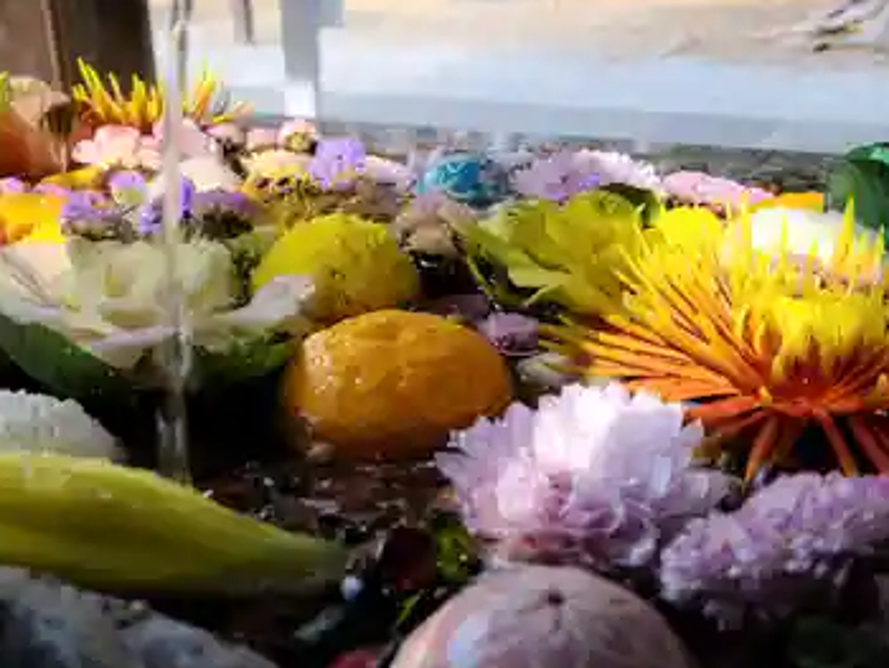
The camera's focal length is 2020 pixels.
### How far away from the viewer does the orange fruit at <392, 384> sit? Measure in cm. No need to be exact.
66

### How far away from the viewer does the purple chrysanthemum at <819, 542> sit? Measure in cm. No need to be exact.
53

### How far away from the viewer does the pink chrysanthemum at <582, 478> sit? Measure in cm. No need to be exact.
55

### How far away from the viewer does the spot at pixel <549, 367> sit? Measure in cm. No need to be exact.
70

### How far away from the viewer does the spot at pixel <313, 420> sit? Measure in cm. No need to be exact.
67

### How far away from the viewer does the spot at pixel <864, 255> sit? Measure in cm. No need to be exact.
69

